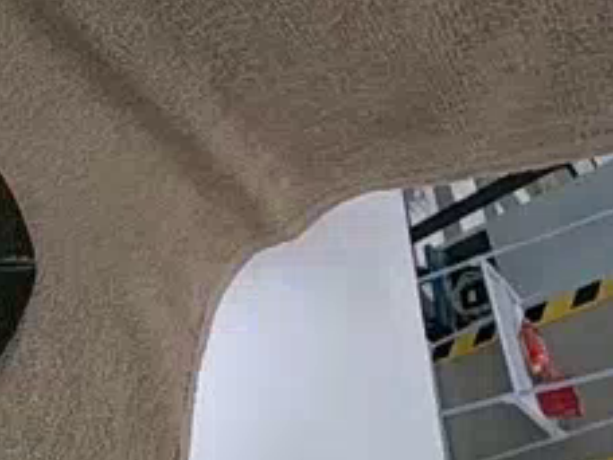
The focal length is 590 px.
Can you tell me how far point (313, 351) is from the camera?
1.102 feet

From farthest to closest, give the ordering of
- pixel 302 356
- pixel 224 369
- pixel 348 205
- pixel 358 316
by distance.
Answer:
pixel 348 205
pixel 358 316
pixel 302 356
pixel 224 369

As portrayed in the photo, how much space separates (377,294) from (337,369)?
3.91 inches

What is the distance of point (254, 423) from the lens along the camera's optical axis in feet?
0.88

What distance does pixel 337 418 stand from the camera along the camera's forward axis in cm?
32.3

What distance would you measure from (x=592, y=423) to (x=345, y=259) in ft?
5.73

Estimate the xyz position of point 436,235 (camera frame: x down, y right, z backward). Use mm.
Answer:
(31, 647, -3075)

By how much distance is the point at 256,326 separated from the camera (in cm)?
30.6

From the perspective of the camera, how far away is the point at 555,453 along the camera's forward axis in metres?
1.90

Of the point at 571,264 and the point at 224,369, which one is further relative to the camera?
the point at 571,264

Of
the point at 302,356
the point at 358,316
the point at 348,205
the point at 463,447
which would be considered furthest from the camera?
the point at 463,447

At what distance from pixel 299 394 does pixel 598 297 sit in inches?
83.74

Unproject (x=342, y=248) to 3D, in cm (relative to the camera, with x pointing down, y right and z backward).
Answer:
(1.4, 2.4, -42.6)

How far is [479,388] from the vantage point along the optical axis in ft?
7.27

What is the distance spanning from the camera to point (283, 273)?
1.153 ft

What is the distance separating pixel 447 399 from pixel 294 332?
210.1 centimetres

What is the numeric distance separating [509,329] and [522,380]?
19.2 cm

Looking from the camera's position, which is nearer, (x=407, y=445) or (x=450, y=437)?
(x=407, y=445)

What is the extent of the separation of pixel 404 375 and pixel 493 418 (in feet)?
6.08

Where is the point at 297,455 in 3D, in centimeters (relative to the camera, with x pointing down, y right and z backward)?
(11.0, -0.5, -28.1)

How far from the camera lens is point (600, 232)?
7.570ft

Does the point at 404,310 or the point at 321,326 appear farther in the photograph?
the point at 404,310

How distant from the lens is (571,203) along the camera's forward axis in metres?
2.50
